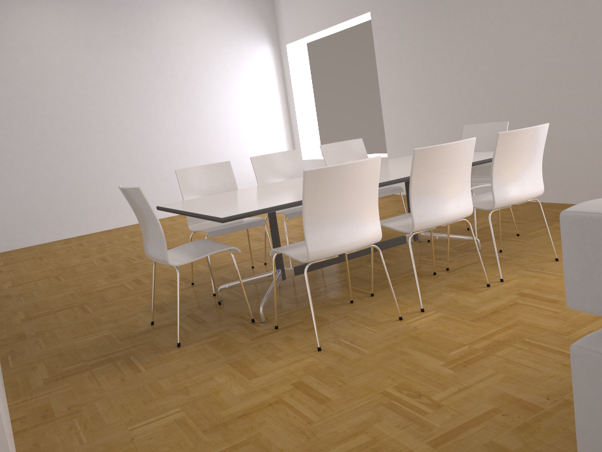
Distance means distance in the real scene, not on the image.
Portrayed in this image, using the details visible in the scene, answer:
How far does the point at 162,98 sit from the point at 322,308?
20.3 ft

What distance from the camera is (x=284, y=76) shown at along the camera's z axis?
9.82 meters

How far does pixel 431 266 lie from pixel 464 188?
3.04ft

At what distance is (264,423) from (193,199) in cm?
217

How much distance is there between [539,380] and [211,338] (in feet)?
5.94

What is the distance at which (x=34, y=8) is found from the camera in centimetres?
784

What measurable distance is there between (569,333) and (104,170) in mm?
7228

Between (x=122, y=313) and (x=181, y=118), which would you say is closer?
(x=122, y=313)

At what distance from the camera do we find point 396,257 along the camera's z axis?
15.0 ft

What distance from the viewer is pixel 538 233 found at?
4672 mm

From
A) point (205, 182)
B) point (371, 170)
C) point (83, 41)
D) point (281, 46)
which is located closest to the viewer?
point (371, 170)

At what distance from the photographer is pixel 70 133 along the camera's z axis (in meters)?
8.21

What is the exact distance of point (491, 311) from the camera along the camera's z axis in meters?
3.15

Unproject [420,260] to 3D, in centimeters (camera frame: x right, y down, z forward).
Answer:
(91, 26, 438)

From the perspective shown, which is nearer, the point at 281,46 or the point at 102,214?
the point at 102,214

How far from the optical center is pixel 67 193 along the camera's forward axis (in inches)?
325

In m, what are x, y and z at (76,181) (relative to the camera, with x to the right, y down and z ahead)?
(-3.23, -0.65, 8.31)

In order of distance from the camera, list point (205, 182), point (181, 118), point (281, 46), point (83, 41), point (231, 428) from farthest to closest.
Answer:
point (281, 46) → point (181, 118) → point (83, 41) → point (205, 182) → point (231, 428)

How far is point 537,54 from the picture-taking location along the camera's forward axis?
18.2ft

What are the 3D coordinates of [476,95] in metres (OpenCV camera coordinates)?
(1.94, -1.44, 6.33)

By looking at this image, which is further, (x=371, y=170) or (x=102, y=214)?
(x=102, y=214)

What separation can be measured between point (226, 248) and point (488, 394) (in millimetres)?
1737

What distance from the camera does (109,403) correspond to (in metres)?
2.71
